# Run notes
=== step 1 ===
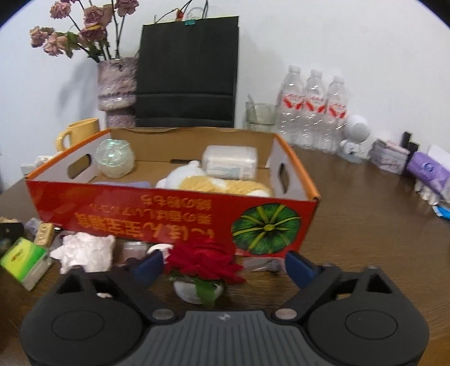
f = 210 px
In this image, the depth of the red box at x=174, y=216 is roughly 17.4 cm.
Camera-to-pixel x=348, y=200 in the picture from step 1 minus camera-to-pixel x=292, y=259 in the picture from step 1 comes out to 19.4 cm.
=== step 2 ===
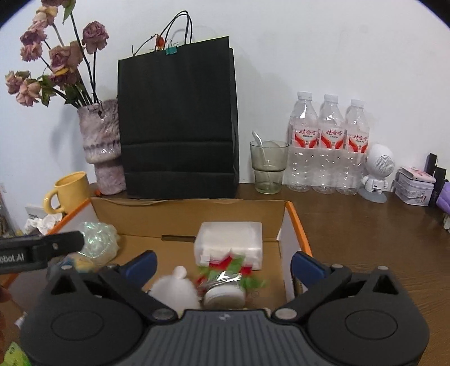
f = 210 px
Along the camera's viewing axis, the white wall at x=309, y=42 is 33.9 cm out.
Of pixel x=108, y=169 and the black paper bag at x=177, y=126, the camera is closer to the black paper bag at x=177, y=126.
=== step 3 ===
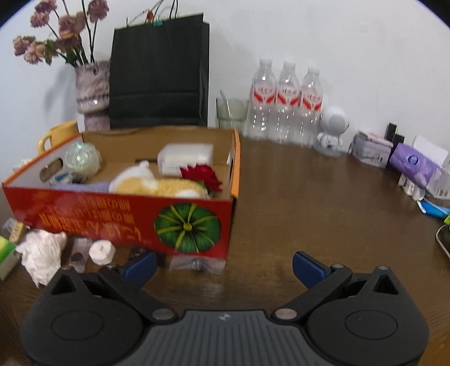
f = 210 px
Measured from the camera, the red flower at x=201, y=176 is 24.9 cm away.
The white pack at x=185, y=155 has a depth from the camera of 31.7 cm.
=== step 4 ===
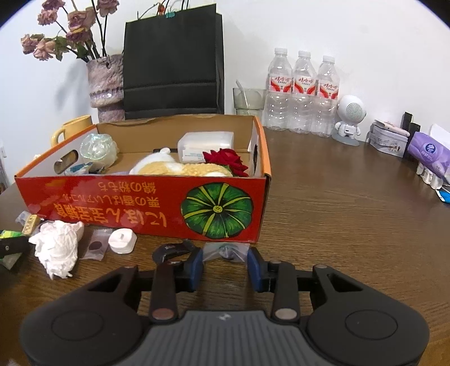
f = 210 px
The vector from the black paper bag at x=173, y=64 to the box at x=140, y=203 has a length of 39.8 cm.
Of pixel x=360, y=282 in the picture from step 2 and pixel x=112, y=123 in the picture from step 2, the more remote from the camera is pixel x=112, y=123 in the picture from step 2.
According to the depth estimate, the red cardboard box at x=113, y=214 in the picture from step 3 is 17.1 cm from the camera.
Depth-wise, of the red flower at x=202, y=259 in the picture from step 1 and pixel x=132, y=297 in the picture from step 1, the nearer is pixel x=132, y=297 in the picture from step 1.
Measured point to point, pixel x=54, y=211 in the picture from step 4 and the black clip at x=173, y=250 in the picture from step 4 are 17.2 cm apart.
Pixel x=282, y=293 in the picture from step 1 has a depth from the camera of 16.4 cm.
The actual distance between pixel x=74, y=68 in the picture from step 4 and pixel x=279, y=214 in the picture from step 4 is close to 86.2 cm.
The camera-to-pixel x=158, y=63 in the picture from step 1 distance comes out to 40.6 cm.
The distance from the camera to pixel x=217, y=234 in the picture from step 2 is 26.6 cm.
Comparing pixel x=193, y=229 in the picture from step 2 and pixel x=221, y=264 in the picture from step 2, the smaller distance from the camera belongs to pixel x=221, y=264 in the picture from step 2.
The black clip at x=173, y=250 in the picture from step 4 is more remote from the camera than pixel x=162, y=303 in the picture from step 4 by 11.3 cm.
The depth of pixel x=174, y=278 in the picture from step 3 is 17.7 cm.
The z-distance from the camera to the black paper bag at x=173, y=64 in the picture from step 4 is 40.0 cm.
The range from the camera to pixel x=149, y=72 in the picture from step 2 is 33.9 cm.
